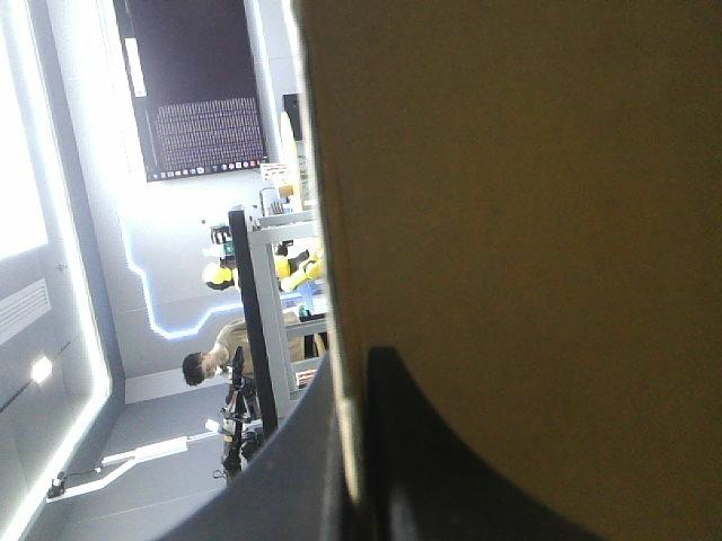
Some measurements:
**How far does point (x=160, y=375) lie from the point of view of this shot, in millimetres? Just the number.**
4878

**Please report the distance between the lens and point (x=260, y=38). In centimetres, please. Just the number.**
447.6

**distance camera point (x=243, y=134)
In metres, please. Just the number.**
4.595

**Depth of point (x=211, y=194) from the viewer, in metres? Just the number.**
4.659

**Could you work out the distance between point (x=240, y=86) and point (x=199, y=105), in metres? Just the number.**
0.368

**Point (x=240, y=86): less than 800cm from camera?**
Yes

